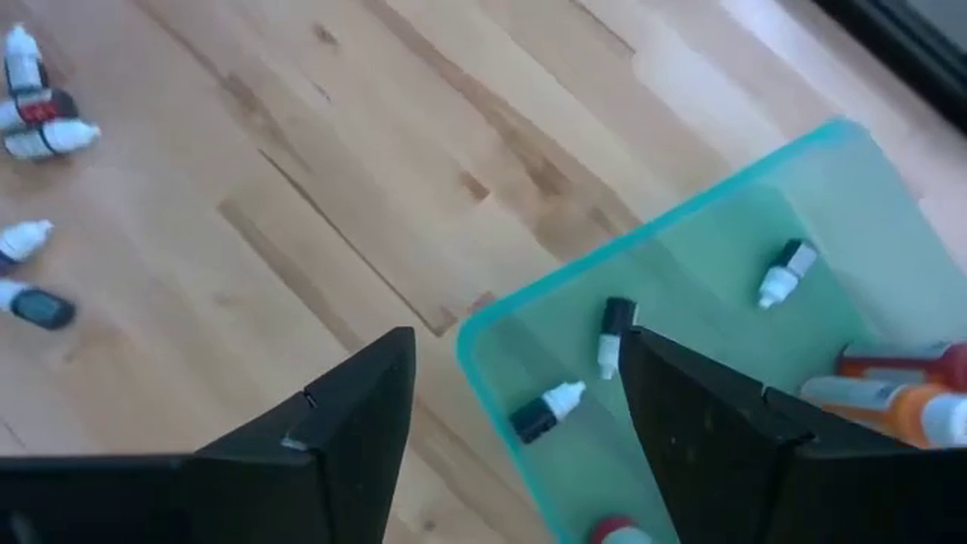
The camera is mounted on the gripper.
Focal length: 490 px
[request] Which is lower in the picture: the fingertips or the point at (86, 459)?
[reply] The point at (86, 459) is lower in the picture.
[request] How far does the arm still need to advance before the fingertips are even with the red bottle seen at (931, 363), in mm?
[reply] Only counting the approach direction, the red bottle seen at (931, 363) is forward of the fingertip plane by 119 millimetres.
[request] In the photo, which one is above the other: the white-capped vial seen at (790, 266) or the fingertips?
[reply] In the photo, the white-capped vial seen at (790, 266) is above the fingertips.
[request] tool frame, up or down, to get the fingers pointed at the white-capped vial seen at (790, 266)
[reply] In the gripper's frame, the vertical direction toward the white-capped vial seen at (790, 266) is down.
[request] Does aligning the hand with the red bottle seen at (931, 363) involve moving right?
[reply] Yes
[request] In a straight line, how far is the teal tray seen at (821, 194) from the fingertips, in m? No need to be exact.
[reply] The separation between the fingertips and the teal tray seen at (821, 194) measures 0.32 metres.
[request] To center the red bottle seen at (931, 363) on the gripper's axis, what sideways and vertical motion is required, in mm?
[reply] In the gripper's frame, pointing the fingers straight at the red bottle seen at (931, 363) calls for a shift of 218 millimetres to the right and 76 millimetres down.
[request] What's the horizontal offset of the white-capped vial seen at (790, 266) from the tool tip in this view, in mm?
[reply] The lateral offset of the white-capped vial seen at (790, 266) from the gripper fingertips is 181 millimetres to the right.
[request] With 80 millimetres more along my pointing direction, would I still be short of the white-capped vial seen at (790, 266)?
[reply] Yes
